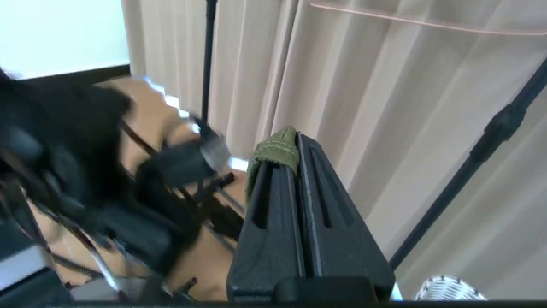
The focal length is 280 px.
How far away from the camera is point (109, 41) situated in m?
1.666

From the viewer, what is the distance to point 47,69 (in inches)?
59.68

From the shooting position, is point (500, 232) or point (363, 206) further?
point (363, 206)

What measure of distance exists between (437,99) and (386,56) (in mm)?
171

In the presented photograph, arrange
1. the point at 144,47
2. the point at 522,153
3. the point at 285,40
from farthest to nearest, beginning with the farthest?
the point at 144,47 → the point at 285,40 → the point at 522,153

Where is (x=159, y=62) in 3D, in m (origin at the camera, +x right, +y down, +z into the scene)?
(-0.548, -0.451, 1.364)

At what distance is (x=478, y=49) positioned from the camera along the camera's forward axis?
588mm

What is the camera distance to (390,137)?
80.3cm

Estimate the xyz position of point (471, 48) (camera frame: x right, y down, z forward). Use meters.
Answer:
(0.430, -0.227, 0.593)

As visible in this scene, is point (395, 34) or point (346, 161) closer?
point (395, 34)

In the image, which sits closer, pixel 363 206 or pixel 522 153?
pixel 522 153

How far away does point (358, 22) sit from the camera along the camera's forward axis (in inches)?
26.96

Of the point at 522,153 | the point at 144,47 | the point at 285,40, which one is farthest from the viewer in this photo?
the point at 144,47

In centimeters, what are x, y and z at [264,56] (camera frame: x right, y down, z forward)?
(-2.3, -33.5, 95.7)

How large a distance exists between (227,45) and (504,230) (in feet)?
3.428

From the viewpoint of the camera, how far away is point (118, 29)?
166.7cm

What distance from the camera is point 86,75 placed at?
1685mm

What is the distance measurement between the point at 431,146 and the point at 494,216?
0.242 metres

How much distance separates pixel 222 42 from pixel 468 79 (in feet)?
2.672

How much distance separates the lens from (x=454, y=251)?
843 mm

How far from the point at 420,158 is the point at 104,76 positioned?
6.042 feet

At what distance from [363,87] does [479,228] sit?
1.651 feet

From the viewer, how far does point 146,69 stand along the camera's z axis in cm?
147.3
